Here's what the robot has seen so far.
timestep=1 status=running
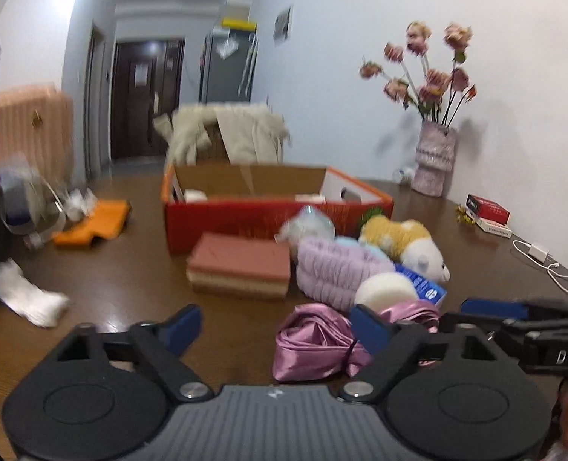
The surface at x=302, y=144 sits 1.836 m from the camera.
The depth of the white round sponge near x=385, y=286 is 0.218 m.
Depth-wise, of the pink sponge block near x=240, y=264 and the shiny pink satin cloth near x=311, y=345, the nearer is the shiny pink satin cloth.
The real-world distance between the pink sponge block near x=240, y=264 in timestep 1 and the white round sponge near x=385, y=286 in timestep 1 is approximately 0.135 m.
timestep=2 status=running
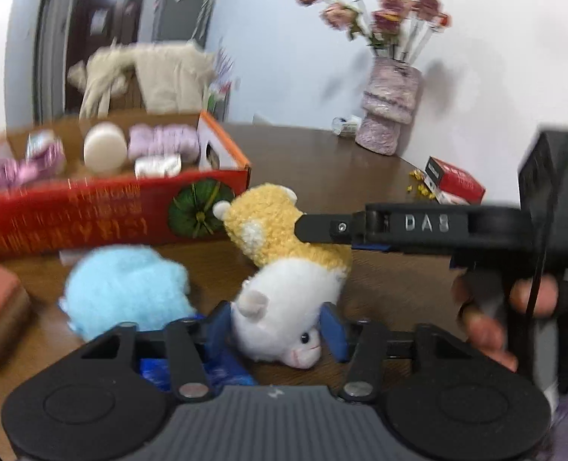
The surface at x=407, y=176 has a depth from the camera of 0.549 m.
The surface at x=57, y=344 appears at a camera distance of 0.125 m.
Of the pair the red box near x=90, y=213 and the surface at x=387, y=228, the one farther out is the red box near x=90, y=213.
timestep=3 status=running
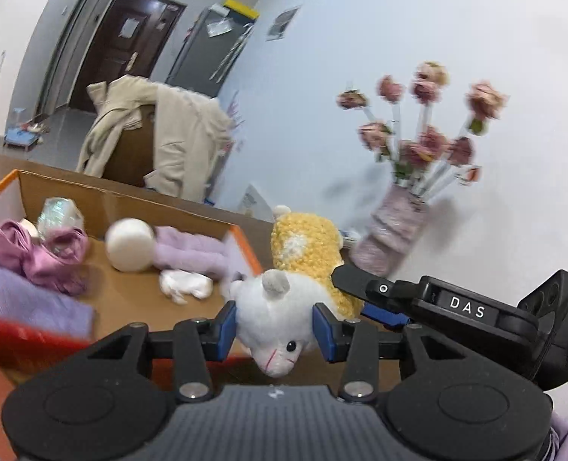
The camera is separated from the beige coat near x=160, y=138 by 0.898 m.
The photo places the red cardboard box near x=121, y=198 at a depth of 0.310 m.
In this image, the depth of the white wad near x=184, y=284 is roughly 0.312 m.
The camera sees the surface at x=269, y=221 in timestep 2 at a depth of 0.187 m.
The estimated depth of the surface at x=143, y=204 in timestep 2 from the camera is 0.192 m.
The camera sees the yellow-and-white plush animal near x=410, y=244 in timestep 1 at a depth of 0.337 m.
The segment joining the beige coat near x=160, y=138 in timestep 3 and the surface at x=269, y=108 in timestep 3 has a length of 0.869 m.
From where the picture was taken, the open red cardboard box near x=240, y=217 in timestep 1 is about 0.326 m away.
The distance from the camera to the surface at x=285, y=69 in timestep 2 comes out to 1.134 m.
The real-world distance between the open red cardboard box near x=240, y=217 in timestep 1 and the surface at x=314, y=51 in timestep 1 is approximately 1.701 m.
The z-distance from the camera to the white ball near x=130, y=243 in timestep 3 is 0.278 m.
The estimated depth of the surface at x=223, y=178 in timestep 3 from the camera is 1.896 m.
